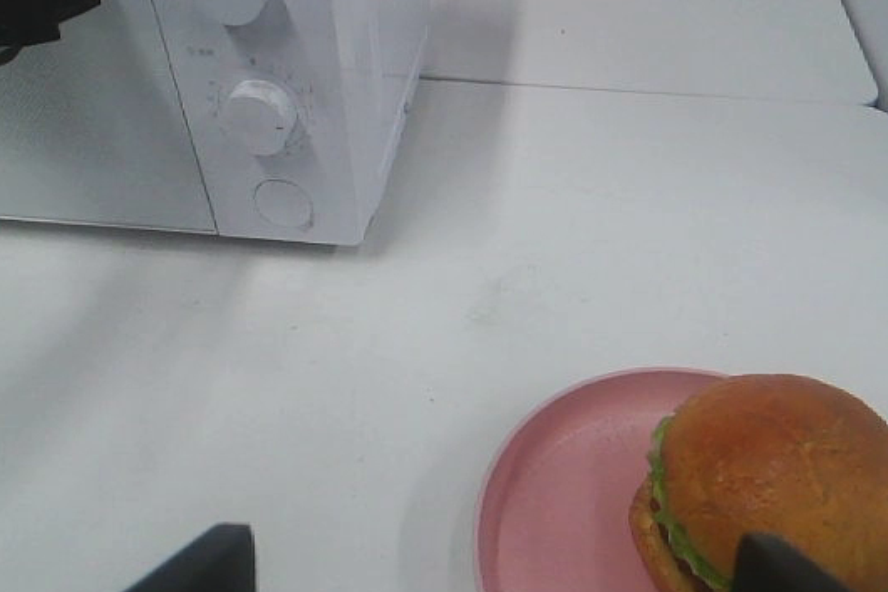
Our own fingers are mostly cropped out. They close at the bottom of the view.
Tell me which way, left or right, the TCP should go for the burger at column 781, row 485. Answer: right
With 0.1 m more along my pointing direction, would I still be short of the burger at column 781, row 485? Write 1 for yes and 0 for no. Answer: 1
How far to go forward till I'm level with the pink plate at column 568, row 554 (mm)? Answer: 227
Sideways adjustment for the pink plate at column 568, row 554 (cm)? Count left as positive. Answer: -3.5
